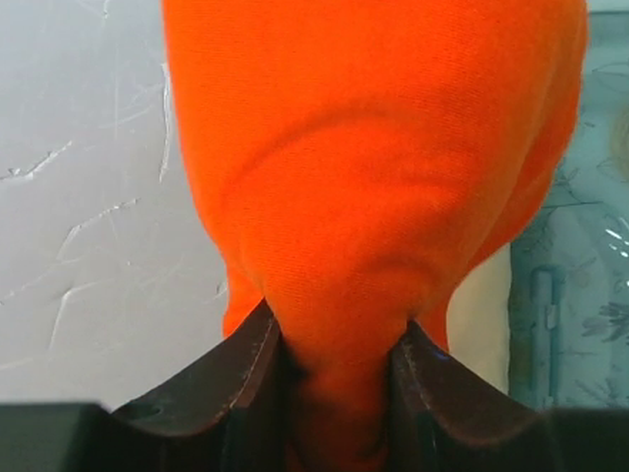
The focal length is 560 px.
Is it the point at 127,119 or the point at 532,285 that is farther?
the point at 532,285

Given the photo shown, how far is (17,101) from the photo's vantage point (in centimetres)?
23.9

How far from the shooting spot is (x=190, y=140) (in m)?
0.11

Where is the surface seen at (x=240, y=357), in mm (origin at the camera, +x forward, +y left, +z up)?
(98, 13, -21)

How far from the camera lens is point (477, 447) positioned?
0.04 meters

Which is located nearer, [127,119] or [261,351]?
[261,351]

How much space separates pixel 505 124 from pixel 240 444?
0.07m

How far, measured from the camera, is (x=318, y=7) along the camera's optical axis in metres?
0.10

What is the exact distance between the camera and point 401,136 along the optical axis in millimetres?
101

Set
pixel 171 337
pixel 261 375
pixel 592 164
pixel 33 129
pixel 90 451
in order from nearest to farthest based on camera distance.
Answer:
pixel 90 451
pixel 261 375
pixel 33 129
pixel 592 164
pixel 171 337

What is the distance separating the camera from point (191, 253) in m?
0.30

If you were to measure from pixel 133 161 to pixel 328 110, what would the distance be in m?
0.19

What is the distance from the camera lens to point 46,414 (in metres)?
0.03

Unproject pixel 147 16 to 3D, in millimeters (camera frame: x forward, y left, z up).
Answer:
(271, 80, 105)

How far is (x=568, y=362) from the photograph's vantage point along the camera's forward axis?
0.30 m

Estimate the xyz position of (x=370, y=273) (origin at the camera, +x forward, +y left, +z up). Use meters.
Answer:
(0.104, -0.010, -0.007)

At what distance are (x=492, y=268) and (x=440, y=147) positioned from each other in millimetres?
214

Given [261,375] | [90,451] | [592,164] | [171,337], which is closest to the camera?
[90,451]

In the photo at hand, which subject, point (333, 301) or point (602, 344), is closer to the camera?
point (333, 301)

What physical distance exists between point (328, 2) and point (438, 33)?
2.0 centimetres

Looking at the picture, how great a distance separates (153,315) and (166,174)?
0.07 meters

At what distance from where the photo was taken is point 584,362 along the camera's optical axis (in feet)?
0.96

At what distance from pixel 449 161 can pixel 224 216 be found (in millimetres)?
44
